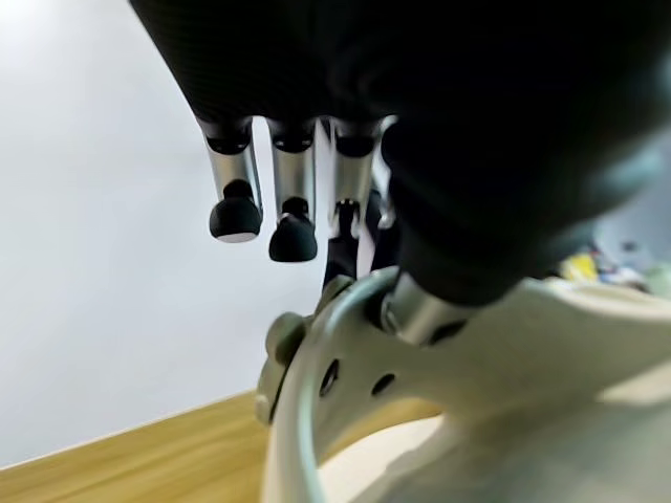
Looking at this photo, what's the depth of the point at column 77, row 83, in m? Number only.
0.242

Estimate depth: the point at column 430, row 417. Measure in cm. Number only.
14.6

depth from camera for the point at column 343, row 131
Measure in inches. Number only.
3.9

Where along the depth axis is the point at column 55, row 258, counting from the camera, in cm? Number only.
18.1

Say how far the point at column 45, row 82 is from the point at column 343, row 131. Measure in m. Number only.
0.269

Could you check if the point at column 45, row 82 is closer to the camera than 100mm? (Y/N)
N

